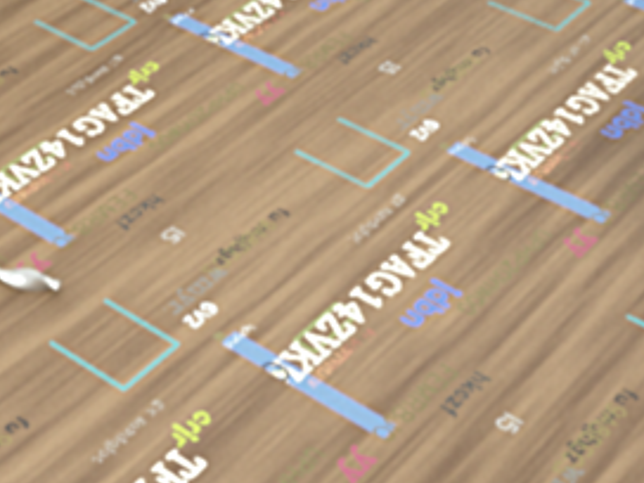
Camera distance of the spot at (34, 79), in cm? 68.4
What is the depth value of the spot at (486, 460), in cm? 53.6
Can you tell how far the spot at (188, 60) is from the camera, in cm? 70.4
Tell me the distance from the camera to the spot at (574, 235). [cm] 63.2
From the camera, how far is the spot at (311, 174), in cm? 64.8
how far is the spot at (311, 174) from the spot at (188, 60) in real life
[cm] 9.8
